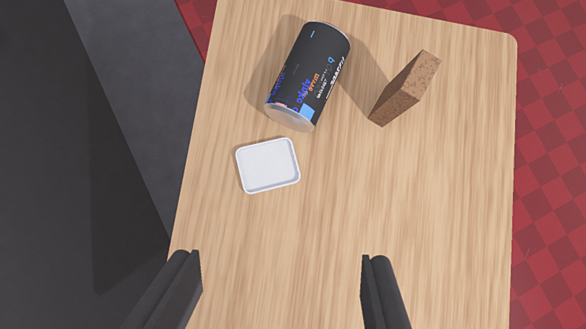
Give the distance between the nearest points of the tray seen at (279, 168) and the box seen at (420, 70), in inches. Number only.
4
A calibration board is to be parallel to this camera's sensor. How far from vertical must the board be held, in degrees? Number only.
81
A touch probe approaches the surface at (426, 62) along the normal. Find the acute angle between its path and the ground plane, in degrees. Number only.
90
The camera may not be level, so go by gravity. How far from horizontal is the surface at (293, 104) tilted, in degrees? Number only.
0
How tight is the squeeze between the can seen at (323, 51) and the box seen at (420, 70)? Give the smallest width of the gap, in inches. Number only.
2
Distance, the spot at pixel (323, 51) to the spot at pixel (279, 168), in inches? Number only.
6
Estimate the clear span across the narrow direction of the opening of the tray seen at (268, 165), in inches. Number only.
2
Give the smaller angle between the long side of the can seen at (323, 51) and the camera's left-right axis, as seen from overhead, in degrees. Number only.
66
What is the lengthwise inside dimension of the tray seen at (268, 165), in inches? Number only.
3
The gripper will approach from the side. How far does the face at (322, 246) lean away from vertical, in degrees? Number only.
90
